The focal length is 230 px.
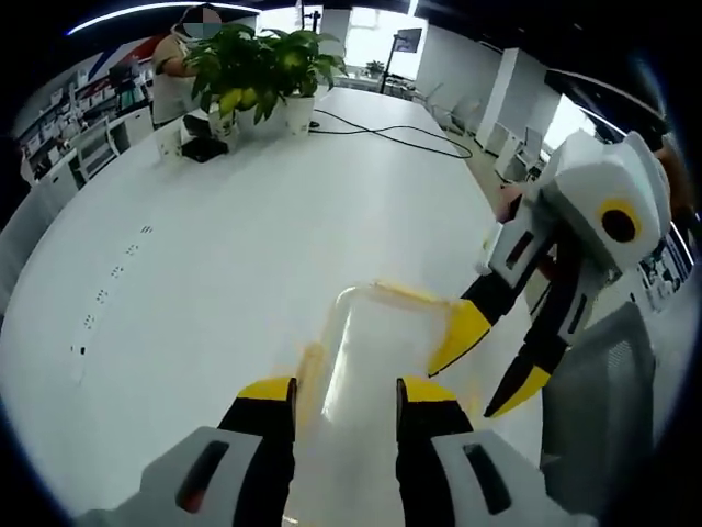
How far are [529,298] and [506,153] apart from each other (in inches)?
96.10

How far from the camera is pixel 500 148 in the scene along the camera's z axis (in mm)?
3330

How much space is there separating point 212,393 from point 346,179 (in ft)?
1.226

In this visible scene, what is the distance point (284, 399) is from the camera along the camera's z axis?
84 mm

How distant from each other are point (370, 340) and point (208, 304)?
170mm

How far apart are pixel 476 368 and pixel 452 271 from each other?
0.133 m

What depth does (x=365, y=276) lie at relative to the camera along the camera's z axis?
26.3 cm

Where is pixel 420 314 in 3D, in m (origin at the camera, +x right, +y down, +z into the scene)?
(0.081, 0.046, 0.242)

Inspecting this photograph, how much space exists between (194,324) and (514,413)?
1.192 ft

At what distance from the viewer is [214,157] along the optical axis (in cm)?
40.6

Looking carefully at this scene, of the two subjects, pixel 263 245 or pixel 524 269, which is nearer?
pixel 524 269

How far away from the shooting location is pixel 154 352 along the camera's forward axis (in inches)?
6.49

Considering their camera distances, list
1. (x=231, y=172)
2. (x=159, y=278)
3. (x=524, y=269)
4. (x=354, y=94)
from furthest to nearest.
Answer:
(x=354, y=94)
(x=231, y=172)
(x=159, y=278)
(x=524, y=269)

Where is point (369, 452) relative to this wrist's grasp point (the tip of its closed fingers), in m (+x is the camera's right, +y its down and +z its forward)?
(0.022, 0.100, 0.027)

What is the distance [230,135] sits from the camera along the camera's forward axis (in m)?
0.462

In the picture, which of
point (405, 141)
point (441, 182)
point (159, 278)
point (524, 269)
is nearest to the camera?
point (524, 269)

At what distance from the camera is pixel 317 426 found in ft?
0.528

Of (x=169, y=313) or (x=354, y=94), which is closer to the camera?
(x=169, y=313)

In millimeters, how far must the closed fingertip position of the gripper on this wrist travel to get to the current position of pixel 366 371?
86

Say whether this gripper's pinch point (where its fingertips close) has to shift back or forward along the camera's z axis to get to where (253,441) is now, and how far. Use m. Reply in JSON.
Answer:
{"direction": "back", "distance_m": 0.075}

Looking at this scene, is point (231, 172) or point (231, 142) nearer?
point (231, 172)

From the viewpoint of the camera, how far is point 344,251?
0.921 ft

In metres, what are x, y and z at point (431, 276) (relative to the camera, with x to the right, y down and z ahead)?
(0.107, 0.004, 0.278)

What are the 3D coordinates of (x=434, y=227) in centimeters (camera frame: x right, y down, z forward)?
(13.9, -7.0, 34.1)

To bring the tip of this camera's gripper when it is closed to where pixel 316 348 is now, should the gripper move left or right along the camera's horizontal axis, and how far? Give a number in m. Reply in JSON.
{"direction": "left", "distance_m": 0.025}

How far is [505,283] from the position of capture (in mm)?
106

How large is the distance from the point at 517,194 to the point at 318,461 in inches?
9.53
